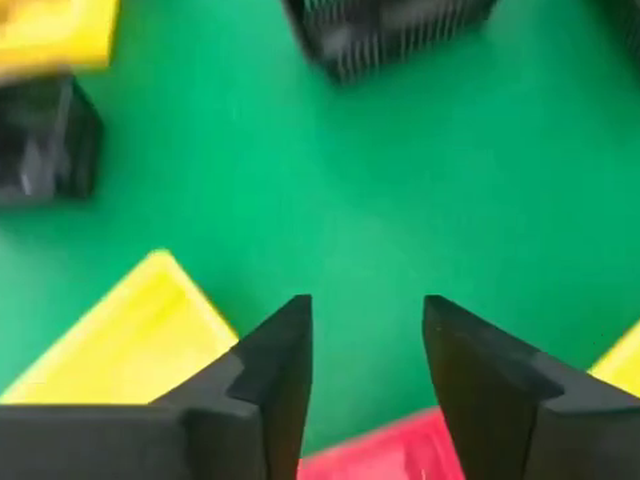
tool-frame move to the black basket at (2,146) (inches; count right and up and forward as positive) ... -12.3, +0.2, +12.0
fingertip centering move for the yellow basket at (154,334) (inches; use signs: + is right and up) ... -5.5, -4.5
